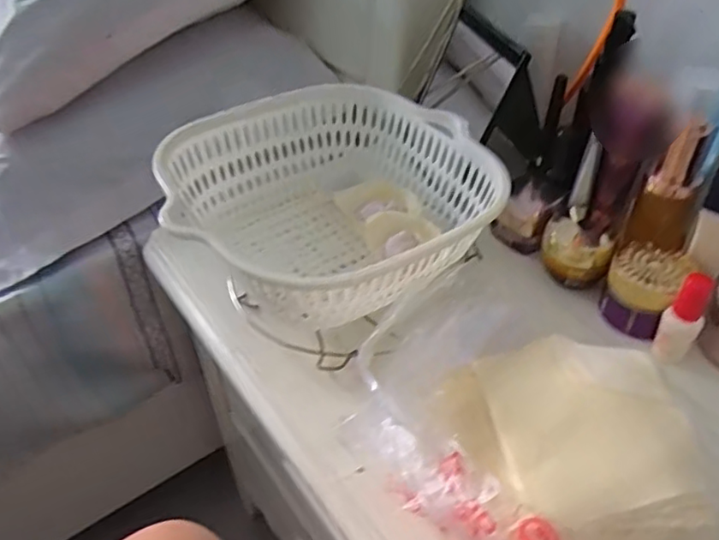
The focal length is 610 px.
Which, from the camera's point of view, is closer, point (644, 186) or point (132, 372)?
point (644, 186)

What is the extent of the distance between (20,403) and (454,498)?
446mm

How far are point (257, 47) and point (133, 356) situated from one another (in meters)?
0.376

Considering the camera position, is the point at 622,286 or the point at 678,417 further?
the point at 622,286

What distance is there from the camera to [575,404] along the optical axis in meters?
0.319

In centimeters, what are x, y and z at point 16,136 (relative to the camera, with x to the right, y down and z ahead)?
(-31.0, -12.0, 55.3)

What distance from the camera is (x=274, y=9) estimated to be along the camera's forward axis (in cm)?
69.6

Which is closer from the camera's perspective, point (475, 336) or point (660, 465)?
point (660, 465)

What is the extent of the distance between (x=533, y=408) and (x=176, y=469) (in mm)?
603

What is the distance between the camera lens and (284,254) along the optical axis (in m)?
0.475

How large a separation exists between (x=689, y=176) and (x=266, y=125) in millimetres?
318

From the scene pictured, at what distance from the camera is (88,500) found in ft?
2.391

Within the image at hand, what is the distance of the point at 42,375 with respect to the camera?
0.569 meters

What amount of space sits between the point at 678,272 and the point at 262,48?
1.716 feet

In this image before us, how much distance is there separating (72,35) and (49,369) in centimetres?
30.2

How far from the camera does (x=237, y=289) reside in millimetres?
455

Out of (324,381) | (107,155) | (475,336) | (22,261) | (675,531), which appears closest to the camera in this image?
(675,531)

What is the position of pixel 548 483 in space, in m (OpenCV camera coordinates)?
(0.092, 0.104, 0.297)

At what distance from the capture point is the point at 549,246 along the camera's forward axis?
0.465m

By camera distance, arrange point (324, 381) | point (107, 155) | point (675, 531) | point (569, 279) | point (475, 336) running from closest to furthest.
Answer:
1. point (675, 531)
2. point (475, 336)
3. point (324, 381)
4. point (569, 279)
5. point (107, 155)

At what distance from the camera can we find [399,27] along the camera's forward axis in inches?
24.39

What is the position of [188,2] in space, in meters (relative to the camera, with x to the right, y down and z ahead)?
(-0.166, -0.260, 0.595)

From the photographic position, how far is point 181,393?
72.1 cm
